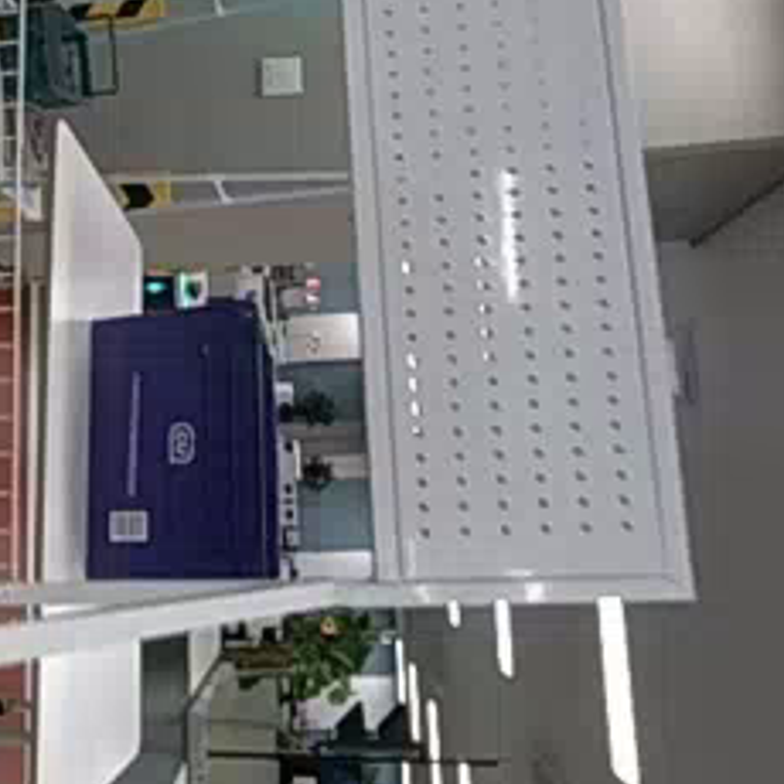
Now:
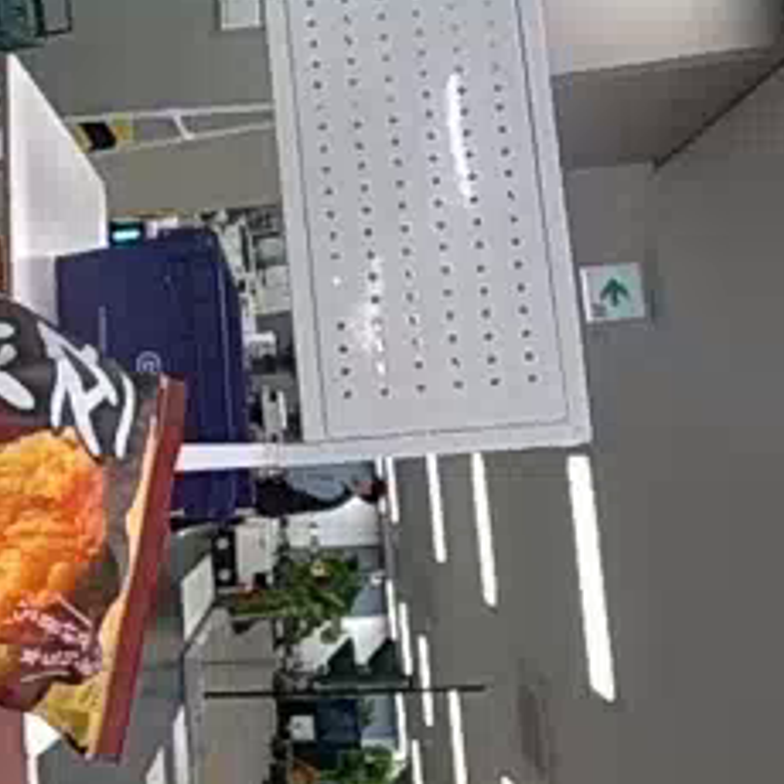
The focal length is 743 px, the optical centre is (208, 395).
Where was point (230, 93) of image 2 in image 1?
[271, 160]
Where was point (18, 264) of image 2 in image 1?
[56, 325]
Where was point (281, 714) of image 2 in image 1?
[283, 774]
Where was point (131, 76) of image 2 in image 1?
[171, 136]
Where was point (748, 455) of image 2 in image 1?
out of view
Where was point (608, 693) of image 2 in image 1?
[633, 783]
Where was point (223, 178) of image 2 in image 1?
[257, 242]
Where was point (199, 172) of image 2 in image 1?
[234, 233]
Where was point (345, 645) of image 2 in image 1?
[355, 709]
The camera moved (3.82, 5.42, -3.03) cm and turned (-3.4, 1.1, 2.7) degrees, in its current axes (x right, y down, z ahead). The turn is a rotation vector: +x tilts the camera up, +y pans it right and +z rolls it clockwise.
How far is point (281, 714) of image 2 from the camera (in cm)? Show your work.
Same point in image 1: (283, 774)
Lens distortion: small
With the camera's turn undone = (283, 774) rotated by (3.4, -1.1, -2.7) degrees = (283, 716)
Disparity in x = 283 − 281 = 2 px, too small to triangulate
Depth by eye ≈ 783.7 cm
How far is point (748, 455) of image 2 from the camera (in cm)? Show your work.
Same point in image 1: out of view, so can't triangulate
Depth by eye ≈ 243.9 cm
